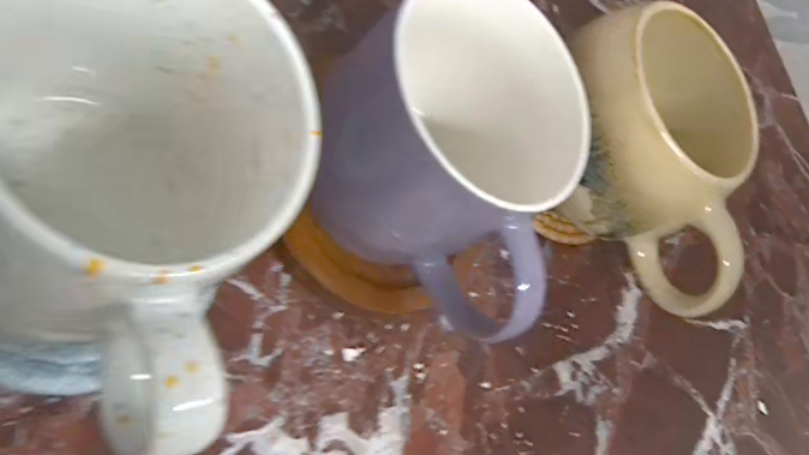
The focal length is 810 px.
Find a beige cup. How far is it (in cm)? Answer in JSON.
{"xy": [679, 93], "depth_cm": 39.3}
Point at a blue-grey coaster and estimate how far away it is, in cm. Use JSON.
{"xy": [55, 367], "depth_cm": 25.3}
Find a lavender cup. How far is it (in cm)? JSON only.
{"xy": [455, 102], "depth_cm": 34.9}
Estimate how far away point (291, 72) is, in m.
0.230
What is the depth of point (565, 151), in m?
0.305
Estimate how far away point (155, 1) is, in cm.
23.3
